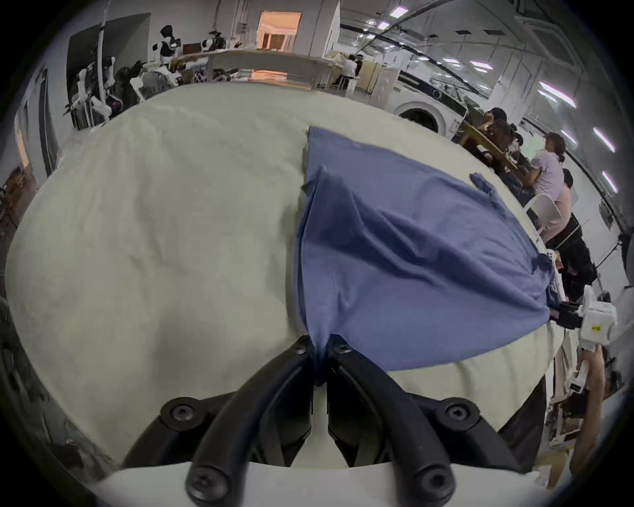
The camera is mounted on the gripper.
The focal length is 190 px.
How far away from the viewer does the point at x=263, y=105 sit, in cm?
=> approximately 32.4 centimeters
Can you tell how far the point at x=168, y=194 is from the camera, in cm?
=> approximately 14.5 centimeters
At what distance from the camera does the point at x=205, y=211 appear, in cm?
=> approximately 14.7 centimeters
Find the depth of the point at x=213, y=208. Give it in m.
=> approximately 0.151 meters
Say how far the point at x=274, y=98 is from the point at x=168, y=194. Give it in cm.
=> approximately 43.3 centimeters
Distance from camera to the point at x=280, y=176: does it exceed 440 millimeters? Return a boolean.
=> false
